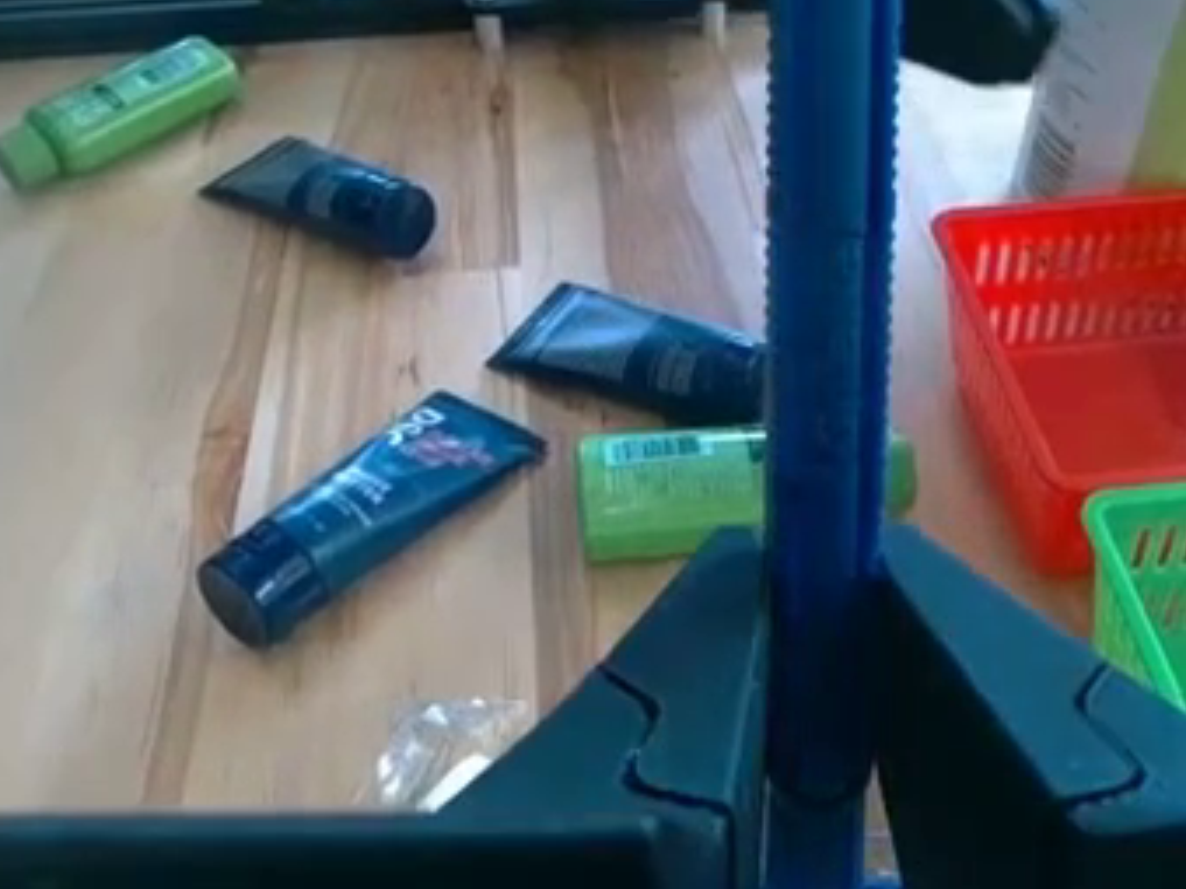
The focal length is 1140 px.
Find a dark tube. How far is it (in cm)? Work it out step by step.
Position in the image: (453, 446)
Endpoints: (218, 614), (498, 416)
Size in pixels = √((498 − 218)² + (614 − 416)²) = 343 px
Physical size ≈ 9.9 cm
Depth = focal length × physical size ÷ size in pixels = 1140 × 9.9 ÷ 343 = 32.9 cm
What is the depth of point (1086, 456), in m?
0.354
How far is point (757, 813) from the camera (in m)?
0.076
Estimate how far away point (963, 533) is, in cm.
33.5
